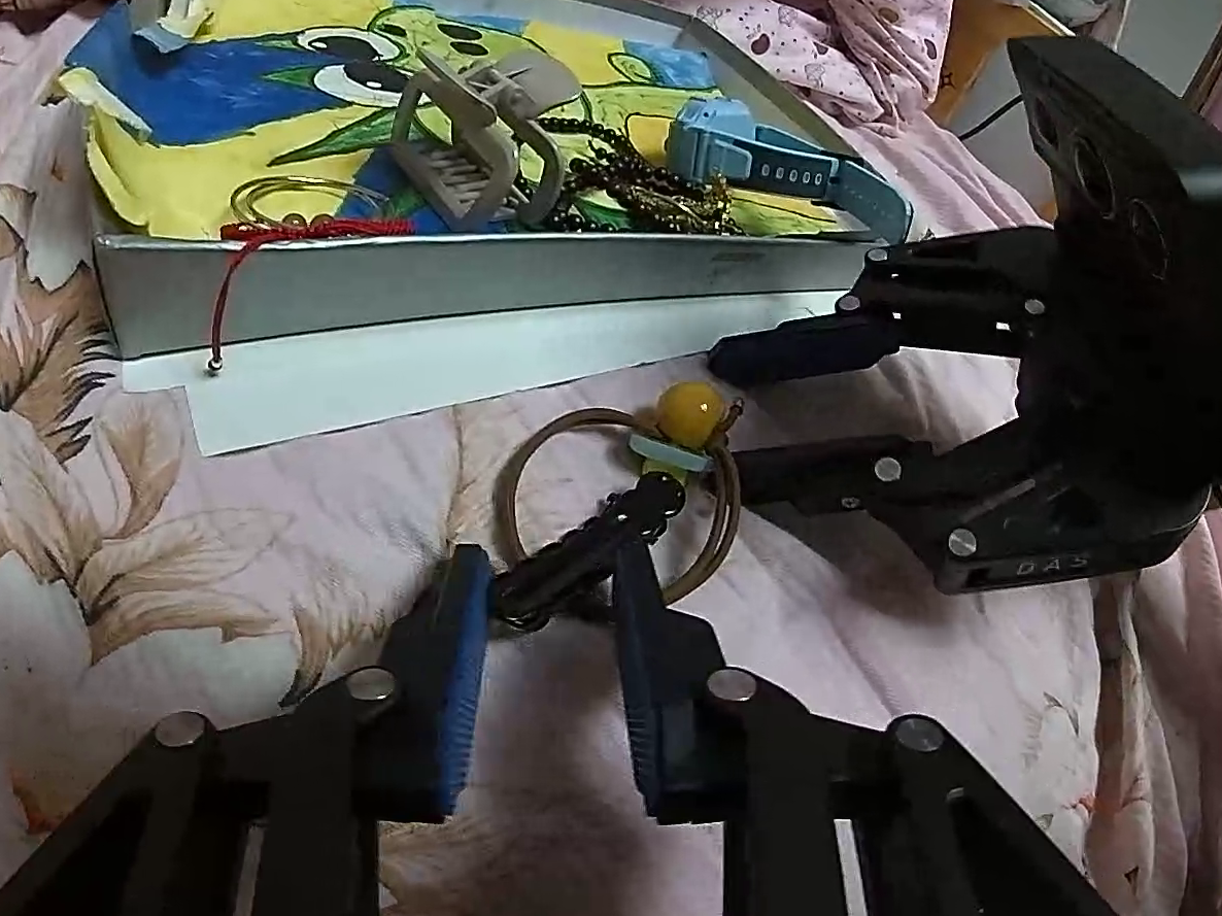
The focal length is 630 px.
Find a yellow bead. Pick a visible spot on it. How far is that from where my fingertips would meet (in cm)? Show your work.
Where the fingertips would meet: at (542, 568), depth ~ 13.1 cm
Yellow bead: at (692, 408), depth ~ 15.7 cm
Ahead = object depth - fingertip depth = 15.7 - 13.1 = 2.6 cm
Right of the fingertips ~ 3.8 cm
Down from the fingertips ~ -3.3 cm
Total distance = sqrt(ahead**2 + right**2 + down**2) = sqrt(2.6**2 + 3.8**2 + (-3.3)**2) = 5.7 cm
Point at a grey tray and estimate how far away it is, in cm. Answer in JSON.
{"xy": [160, 286], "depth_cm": 11.7}
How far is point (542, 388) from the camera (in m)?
0.17
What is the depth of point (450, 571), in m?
0.11
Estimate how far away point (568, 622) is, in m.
0.12
